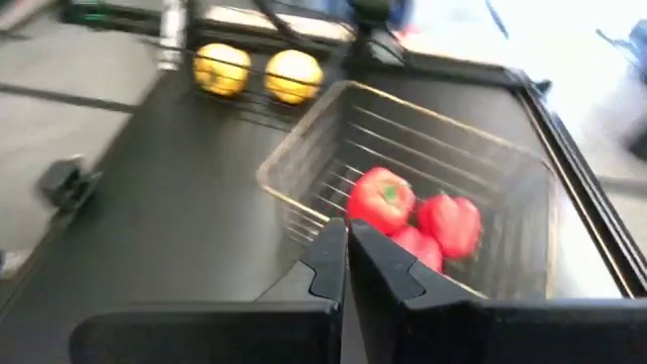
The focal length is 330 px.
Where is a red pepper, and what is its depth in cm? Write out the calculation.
Pixel: (382, 198)
Endpoints: (354, 187), (409, 212)
Size in pixels = √((409 - 354)² + (212 - 187)²) = 60 px
Actual size ≈ 7.1 cm
Depth = focal length × actual size / size in pixels = 330 × 7.1 / 60 = 39.0 cm
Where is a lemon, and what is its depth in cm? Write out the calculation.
Pixel: (220, 77)
Endpoints: (194, 60), (247, 78)
Size in pixels = √((247 - 194)² + (78 - 60)²) = 56 px
Actual size ≈ 9.1 cm
Depth = focal length × actual size / size in pixels = 330 × 9.1 / 56 = 53.6 cm
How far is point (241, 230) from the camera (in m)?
0.420
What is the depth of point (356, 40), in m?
0.696
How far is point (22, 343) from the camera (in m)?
0.315
